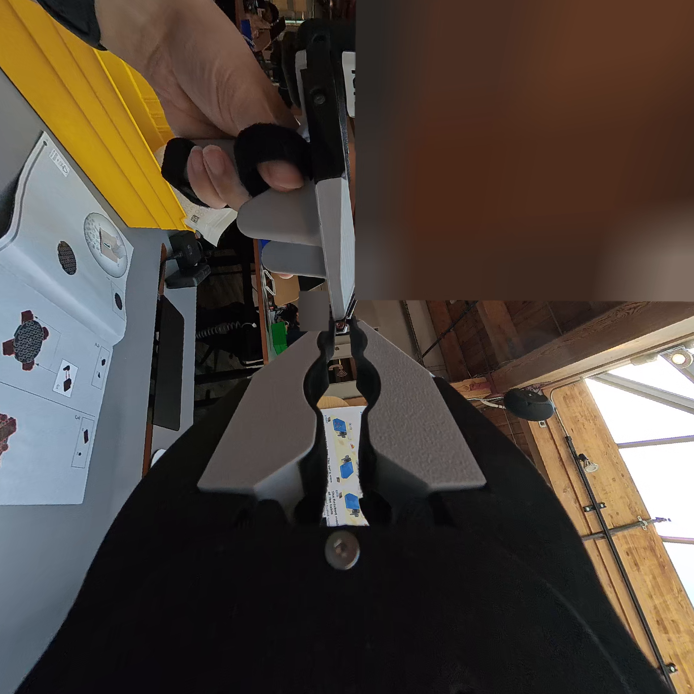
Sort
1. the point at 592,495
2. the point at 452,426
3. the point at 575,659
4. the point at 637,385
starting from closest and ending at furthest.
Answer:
the point at 575,659 → the point at 452,426 → the point at 592,495 → the point at 637,385

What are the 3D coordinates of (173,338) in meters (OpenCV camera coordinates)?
(-0.353, -0.018, 0.592)

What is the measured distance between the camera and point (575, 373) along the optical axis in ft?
8.49

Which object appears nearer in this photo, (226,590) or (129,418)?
(226,590)

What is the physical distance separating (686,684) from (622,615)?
1.914 ft

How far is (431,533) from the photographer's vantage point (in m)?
0.05

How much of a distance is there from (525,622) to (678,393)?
4197 mm

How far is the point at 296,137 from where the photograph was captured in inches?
5.50

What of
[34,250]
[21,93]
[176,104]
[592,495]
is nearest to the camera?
[176,104]

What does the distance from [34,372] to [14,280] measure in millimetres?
90

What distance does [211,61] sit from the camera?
150 millimetres

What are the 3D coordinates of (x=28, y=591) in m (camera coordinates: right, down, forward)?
(-0.277, 0.212, 0.252)

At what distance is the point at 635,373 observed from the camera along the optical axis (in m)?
3.05

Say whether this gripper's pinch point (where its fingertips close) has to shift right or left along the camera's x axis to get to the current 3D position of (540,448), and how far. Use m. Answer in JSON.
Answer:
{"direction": "right", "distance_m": 1.939}

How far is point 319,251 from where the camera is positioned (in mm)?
181

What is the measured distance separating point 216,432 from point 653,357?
2.99 metres

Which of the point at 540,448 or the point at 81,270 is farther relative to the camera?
the point at 540,448

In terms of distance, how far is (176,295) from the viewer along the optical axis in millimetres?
640

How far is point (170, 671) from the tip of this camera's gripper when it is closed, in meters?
0.13

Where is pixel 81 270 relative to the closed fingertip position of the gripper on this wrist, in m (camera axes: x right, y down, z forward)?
(-0.319, -0.079, 0.199)

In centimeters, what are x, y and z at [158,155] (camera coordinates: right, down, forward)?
(-32.0, -32.6, 49.5)

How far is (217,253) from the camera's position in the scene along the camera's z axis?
2.59 metres

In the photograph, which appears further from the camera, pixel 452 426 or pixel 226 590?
pixel 452 426

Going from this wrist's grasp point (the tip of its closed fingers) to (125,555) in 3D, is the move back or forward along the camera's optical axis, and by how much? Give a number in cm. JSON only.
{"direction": "back", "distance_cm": 10.0}

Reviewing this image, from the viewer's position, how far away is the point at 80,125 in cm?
34.2

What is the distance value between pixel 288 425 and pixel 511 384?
313.9 centimetres

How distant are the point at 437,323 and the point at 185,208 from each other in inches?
185.85
